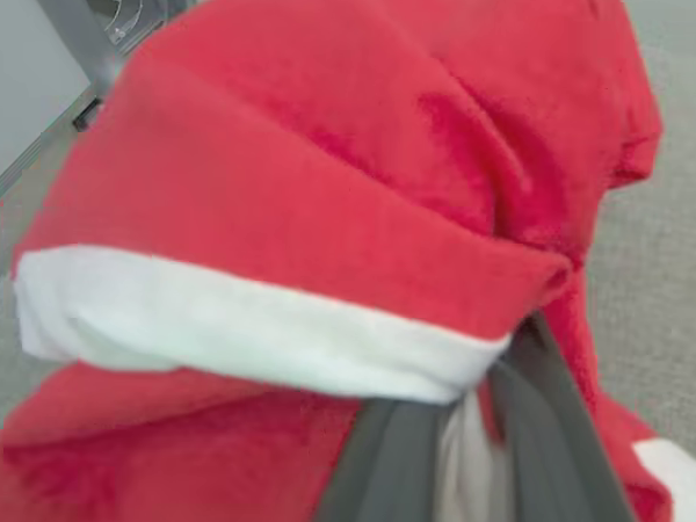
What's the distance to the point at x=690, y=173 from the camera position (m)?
0.183 m

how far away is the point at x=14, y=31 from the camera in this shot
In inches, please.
22.2 in

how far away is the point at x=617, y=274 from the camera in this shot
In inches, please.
6.6 in

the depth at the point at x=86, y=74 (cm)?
64.2 cm

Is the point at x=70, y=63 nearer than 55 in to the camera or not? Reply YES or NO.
YES

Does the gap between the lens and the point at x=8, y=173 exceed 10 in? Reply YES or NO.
YES

